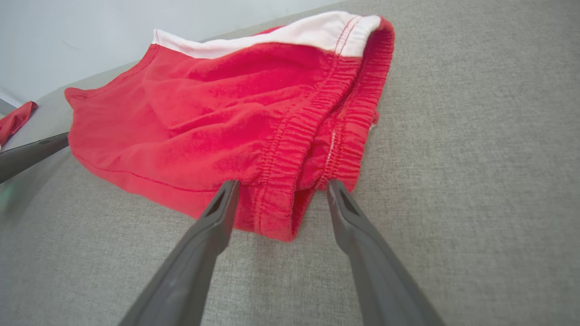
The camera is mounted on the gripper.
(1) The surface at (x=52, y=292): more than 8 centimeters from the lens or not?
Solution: Yes.
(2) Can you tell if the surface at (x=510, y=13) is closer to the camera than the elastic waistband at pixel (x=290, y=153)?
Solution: No.
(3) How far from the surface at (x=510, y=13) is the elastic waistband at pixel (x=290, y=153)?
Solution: 21.0 centimeters
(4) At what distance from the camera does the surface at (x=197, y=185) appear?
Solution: Somewhere near 12.5 centimeters.
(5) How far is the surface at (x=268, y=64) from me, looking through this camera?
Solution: 15.3 centimeters or so.
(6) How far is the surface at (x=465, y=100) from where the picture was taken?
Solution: 12.7 centimeters from the camera.
